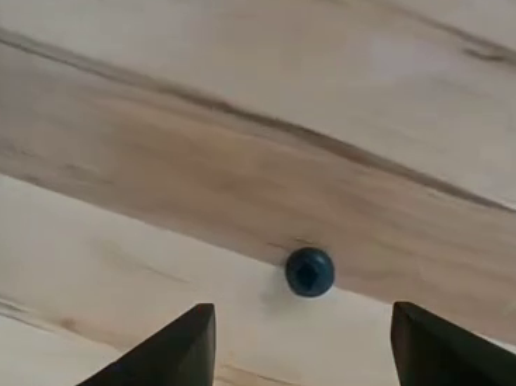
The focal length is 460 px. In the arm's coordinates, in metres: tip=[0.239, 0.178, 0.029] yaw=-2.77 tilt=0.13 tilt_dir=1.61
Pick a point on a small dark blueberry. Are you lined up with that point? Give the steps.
Small dark blueberry: at (310, 271)
Where the gripper would land: (304, 248)
Error right in the image ~ 0.002 m
Error up in the image ~ -0.007 m
Image right, in the arm's axes = (cos(yaw), sin(yaw)) = (cos(-2.77), sin(-2.77)) = (-0.932, -0.363)
Image up, in the arm's axes = (-sin(yaw), cos(yaw)) = (0.363, -0.932)
Move = error right * image right + error up * image up = 0.002 * (-0.932, -0.363) + (-0.007) * (0.363, -0.932) = (-0.004, 0.006) m
Goal = tip + move = (0.239, 0.178) + (-0.004, 0.006) = (0.235, 0.184) m
Length of the move = sqrt((-0.004)**2 + 0.006**2) = 0.007 m
Lined up (within 0.02 m)? 0.007 < 0.02, so yes
